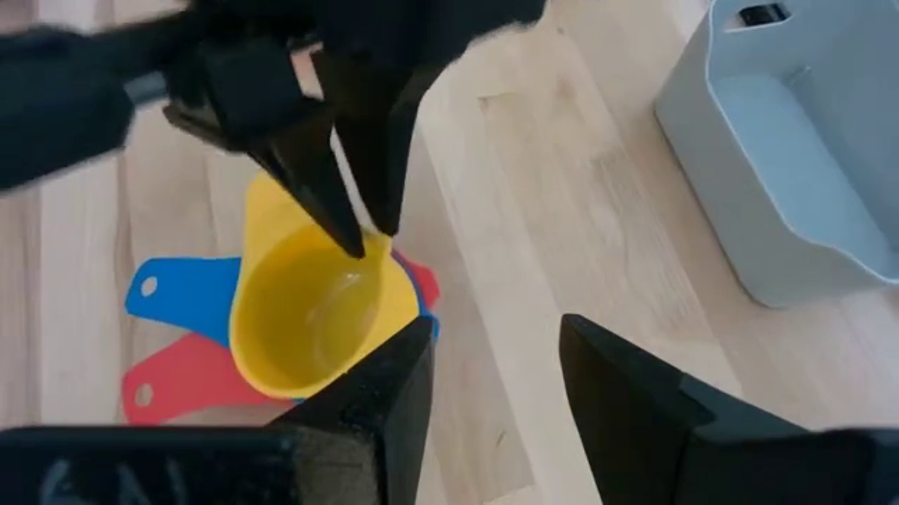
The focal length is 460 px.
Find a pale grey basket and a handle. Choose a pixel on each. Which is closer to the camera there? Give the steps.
Pale grey basket: at (778, 103), depth ≈ 35.7 cm
Handle: at (188, 380), depth ≈ 19.7 cm
Depths: 19.7 < 35.7
Closer to the camera: handle
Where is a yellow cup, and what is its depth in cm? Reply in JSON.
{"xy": [323, 302], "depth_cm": 22.5}
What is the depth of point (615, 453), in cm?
7.7
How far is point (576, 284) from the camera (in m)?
0.288
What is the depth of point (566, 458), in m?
0.251
